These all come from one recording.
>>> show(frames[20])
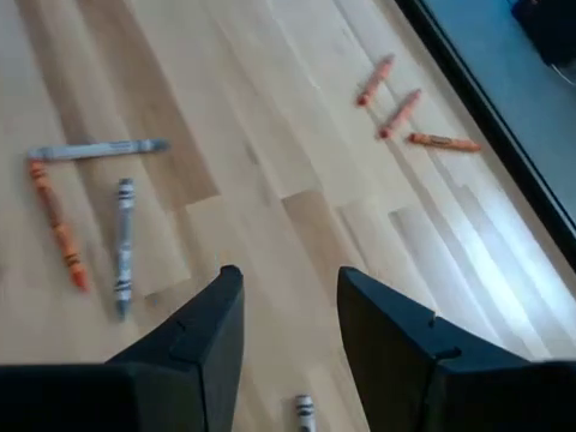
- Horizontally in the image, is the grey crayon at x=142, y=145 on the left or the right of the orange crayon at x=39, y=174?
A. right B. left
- A
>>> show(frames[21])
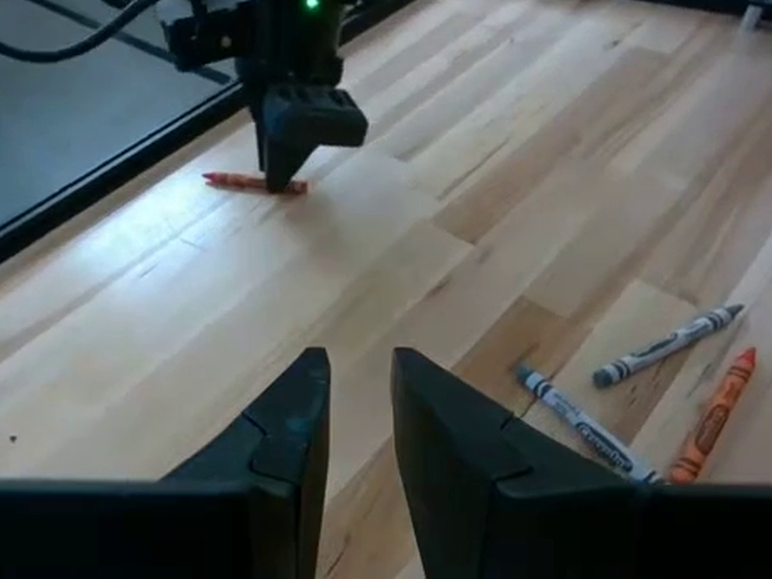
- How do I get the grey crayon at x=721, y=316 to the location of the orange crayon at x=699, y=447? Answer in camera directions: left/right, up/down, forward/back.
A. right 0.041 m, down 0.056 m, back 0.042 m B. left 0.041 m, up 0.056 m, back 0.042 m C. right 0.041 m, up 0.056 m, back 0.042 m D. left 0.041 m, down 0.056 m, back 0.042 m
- D
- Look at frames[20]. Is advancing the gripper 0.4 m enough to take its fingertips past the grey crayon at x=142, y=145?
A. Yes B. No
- A
